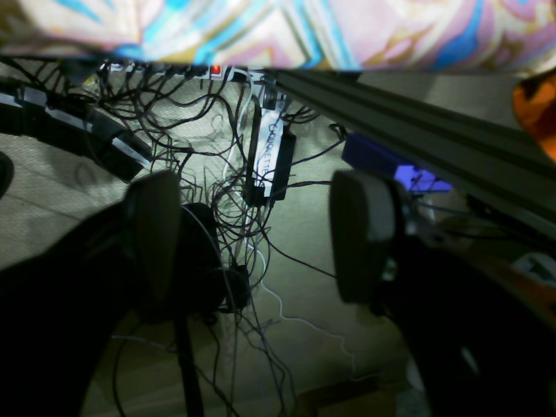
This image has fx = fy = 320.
1. How far into the scene is the point at (6, 261), counting from the camera, in mm? No need to be exact.
791 millimetres.
2. What's the z-distance of the black power adapter at (268, 156) from the camera, in mm? No need to be exact.
878 millimetres.
